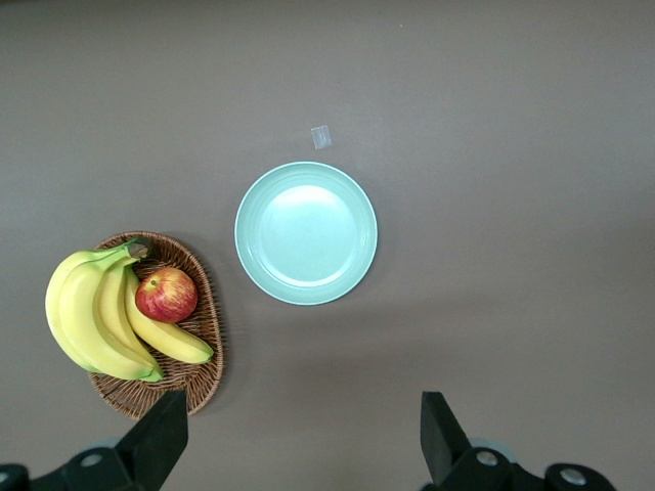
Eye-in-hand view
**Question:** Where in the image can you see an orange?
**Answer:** orange not visible

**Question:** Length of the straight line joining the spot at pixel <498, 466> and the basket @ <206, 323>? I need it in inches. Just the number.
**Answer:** 20.5

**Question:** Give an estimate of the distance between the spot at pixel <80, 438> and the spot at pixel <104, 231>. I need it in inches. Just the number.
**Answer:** 13.0

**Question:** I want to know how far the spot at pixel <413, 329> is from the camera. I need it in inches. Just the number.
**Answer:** 22.5

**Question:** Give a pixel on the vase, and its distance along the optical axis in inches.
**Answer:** not in this picture

